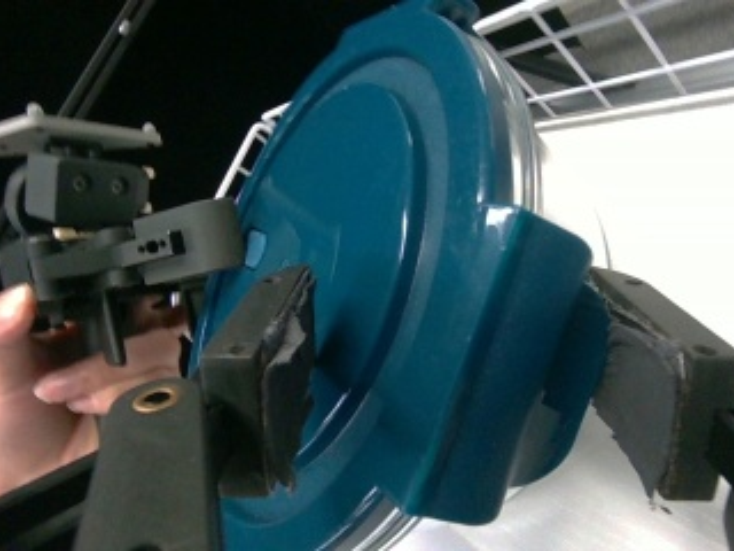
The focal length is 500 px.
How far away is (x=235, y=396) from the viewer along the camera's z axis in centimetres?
7.1

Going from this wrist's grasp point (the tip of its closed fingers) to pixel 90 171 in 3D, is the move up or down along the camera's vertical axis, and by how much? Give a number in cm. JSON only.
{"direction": "up", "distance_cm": 5.4}

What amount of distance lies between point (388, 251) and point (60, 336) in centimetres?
18.6

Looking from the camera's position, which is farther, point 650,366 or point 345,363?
point 345,363

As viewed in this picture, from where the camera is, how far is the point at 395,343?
93 millimetres

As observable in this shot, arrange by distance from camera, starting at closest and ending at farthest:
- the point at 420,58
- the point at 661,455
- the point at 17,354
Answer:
the point at 661,455, the point at 420,58, the point at 17,354

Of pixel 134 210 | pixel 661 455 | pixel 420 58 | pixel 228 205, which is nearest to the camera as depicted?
pixel 661 455

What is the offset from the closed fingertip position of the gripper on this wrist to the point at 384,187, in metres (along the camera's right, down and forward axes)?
(-0.013, -0.028, 0.008)

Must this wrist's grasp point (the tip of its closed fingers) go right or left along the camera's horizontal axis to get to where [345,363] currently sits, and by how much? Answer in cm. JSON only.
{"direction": "left", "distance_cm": 2.2}

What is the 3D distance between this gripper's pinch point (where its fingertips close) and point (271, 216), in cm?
12.2

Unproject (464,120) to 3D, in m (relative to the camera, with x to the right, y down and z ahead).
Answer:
(0.019, -0.029, 0.094)

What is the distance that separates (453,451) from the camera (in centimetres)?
7.8

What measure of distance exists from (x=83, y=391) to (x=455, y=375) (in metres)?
0.207

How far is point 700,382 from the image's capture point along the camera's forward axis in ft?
0.212

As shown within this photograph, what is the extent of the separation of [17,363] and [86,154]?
100 millimetres

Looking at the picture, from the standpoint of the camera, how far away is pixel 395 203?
0.350 ft

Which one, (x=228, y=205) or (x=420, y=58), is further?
(x=228, y=205)

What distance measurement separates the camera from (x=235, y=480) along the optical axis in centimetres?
7.6

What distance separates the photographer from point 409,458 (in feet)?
0.266

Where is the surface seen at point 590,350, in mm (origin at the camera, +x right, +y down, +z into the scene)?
(40, 13, 87)

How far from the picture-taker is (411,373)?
8.7 centimetres

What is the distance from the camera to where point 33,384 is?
0.228 m

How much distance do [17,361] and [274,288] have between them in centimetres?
17.6

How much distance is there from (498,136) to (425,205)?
0.065ft

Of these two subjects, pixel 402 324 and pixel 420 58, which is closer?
pixel 402 324

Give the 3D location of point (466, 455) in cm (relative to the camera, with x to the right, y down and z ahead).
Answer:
(1.6, 2.9, 7.8)

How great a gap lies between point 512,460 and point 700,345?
34mm
